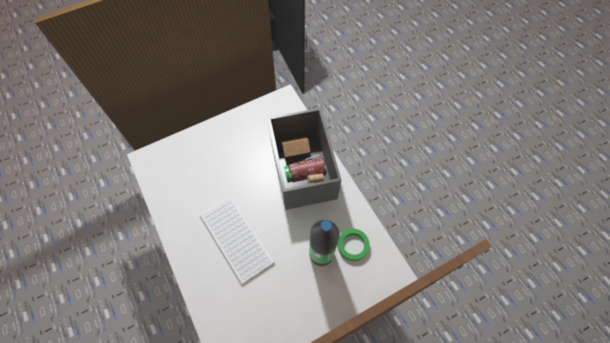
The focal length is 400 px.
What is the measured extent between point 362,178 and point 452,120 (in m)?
0.69

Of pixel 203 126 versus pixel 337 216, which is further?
pixel 203 126

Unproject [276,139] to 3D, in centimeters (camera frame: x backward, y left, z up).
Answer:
(-157.4, 11.4, 12.5)

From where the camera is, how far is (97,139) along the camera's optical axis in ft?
7.64

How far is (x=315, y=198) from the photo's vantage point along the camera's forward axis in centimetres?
142.6

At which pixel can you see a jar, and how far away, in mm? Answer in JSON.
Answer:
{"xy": [304, 169], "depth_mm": 1397}

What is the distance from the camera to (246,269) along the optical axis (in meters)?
1.35

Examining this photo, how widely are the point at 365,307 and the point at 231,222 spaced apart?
1.788 ft

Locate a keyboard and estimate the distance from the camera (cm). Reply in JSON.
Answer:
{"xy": [237, 239], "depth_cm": 139.9}

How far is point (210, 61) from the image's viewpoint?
5.400 ft

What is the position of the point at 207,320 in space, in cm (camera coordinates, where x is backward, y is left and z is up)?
(-129.5, 31.8, -48.4)

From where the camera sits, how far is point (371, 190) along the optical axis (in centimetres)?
219.5

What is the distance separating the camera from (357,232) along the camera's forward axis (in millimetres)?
1403

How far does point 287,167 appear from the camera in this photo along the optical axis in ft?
4.61

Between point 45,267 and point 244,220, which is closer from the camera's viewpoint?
point 244,220

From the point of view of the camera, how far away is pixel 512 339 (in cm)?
186.5

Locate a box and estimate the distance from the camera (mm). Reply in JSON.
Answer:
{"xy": [295, 146], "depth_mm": 1489}

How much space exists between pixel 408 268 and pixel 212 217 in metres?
0.71

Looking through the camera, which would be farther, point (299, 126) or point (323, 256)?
point (299, 126)

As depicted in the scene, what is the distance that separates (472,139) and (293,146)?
52.80 inches
